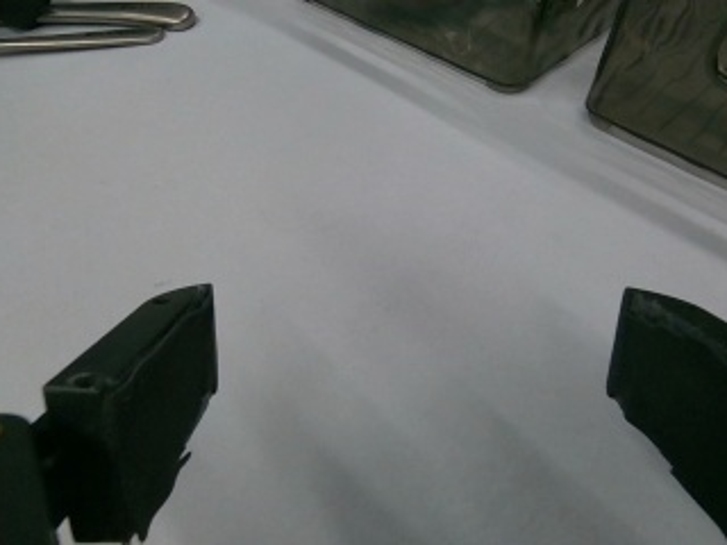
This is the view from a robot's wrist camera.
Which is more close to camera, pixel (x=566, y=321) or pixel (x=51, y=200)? Pixel (x=566, y=321) sits closer.
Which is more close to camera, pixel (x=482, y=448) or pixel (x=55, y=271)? Pixel (x=482, y=448) sits closer.
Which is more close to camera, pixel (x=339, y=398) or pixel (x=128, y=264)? Pixel (x=339, y=398) sits closer.
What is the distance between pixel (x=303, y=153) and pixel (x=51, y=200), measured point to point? Roughly 9.7 centimetres in a straight line.
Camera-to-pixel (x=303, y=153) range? Roughly 19.1 centimetres.
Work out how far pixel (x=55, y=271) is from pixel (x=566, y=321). Around 16.3 centimetres, point to point.
